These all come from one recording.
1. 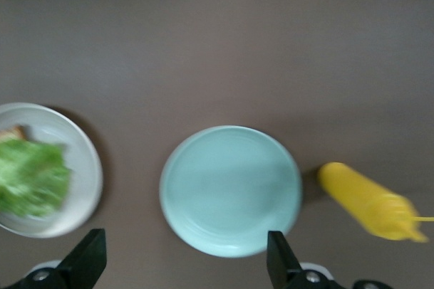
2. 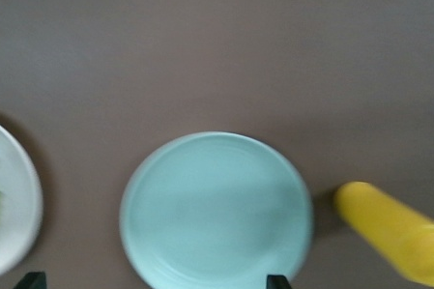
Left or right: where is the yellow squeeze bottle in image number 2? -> right
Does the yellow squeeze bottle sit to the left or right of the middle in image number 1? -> right
